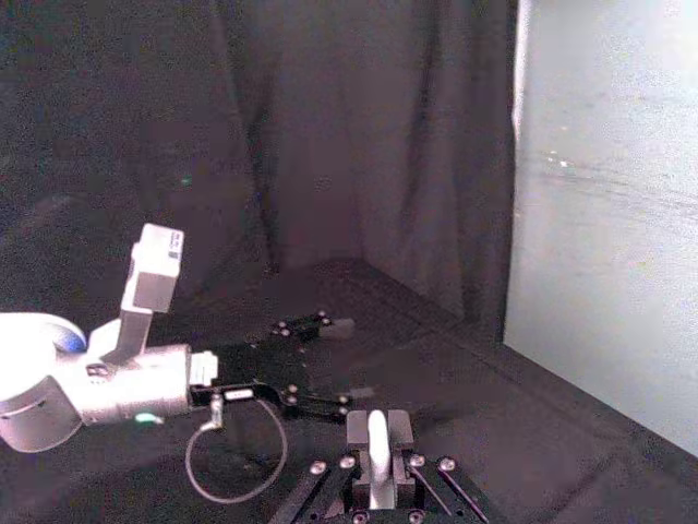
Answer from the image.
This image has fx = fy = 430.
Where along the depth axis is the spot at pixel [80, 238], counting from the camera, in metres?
It's about 0.686 m away.

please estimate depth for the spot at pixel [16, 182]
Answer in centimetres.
Its depth is about 62.7 cm.

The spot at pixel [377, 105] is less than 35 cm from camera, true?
no

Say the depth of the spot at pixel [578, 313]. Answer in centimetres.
The depth is 79.9 cm.

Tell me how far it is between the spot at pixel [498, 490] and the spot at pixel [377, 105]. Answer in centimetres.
Around 63.3 cm, point to point.

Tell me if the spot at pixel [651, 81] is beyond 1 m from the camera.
no

